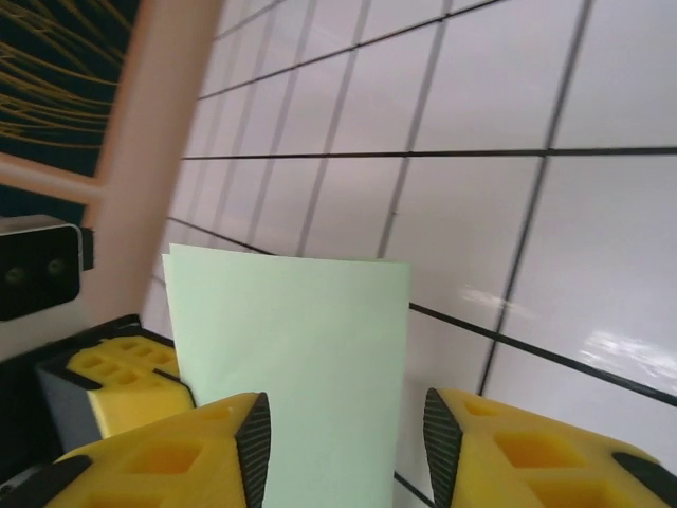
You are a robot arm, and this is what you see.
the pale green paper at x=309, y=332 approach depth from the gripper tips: 52 millimetres
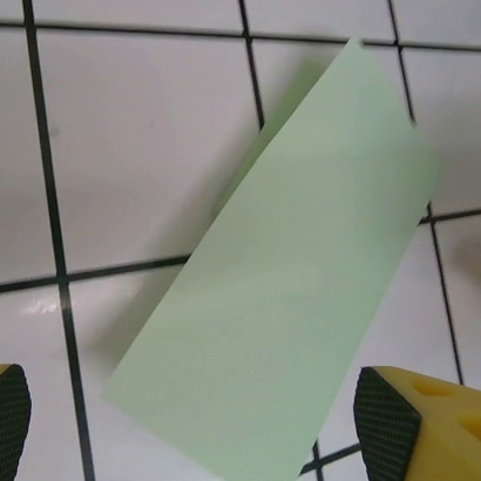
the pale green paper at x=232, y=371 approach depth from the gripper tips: 79 millimetres
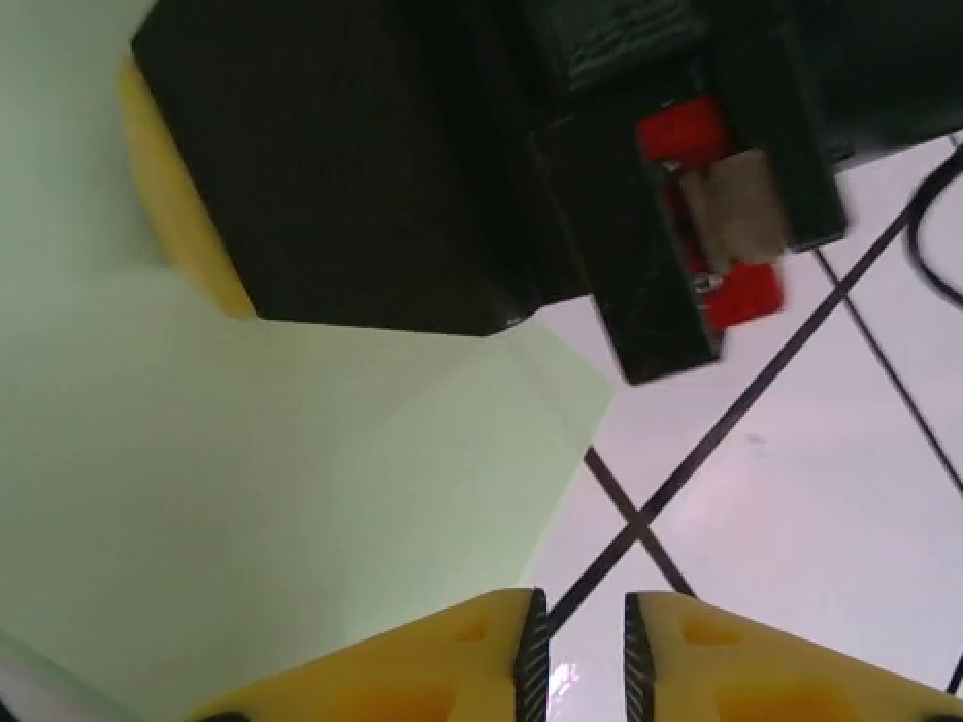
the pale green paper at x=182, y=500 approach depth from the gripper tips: 32 millimetres
